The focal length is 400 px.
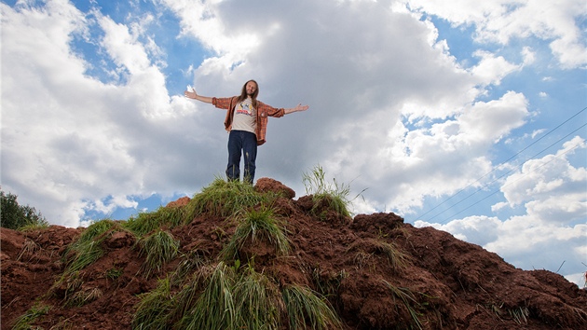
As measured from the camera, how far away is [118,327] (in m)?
3.80

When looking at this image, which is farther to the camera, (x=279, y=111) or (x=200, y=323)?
(x=279, y=111)

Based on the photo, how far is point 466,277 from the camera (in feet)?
15.4

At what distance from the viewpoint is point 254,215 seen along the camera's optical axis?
442 centimetres

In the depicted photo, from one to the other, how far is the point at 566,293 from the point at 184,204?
560cm

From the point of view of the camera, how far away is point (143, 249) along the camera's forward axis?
4973 mm

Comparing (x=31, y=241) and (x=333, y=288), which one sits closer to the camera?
(x=333, y=288)

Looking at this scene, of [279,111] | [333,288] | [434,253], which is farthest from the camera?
[279,111]

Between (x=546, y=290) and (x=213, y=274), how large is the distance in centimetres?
380

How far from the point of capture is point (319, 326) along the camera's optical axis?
11.7ft

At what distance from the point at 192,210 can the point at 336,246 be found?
2269 millimetres

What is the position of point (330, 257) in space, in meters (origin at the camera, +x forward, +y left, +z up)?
(4.61, -0.42, -1.06)

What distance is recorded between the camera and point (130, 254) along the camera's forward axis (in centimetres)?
497

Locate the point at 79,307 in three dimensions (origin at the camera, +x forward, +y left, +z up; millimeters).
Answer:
(4273, 2274, -1511)

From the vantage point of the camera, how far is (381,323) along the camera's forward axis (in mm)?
3770

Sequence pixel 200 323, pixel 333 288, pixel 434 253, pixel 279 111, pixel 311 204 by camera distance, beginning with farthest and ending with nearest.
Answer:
pixel 279 111 > pixel 311 204 > pixel 434 253 > pixel 333 288 > pixel 200 323

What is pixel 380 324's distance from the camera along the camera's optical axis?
12.4 feet

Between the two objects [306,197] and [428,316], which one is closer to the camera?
[428,316]

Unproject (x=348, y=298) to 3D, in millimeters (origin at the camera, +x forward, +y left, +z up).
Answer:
(3900, -538, -1298)

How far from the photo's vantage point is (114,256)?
4.98m

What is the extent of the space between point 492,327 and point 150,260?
150 inches

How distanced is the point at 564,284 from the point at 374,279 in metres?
2.72

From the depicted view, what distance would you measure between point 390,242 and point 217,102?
199 inches
